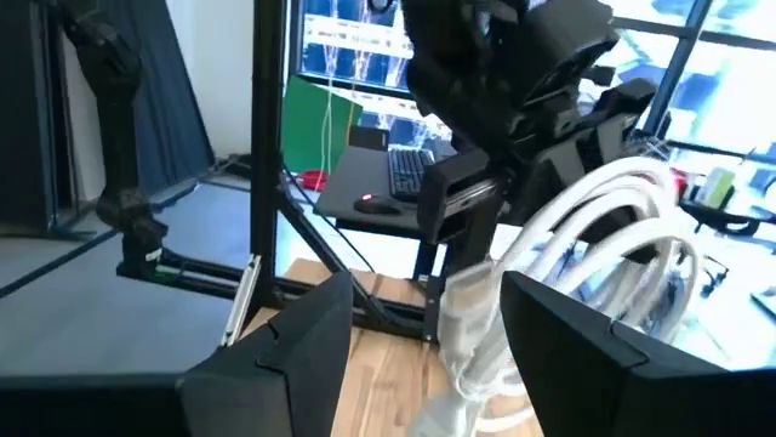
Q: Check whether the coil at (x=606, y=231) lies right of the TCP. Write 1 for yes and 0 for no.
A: 1
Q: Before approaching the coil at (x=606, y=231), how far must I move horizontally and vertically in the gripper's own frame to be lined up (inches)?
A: It's 4.1 inches to the right and 1.0 inches down.
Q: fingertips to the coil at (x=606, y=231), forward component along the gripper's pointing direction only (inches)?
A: Around 4.0 inches to go.
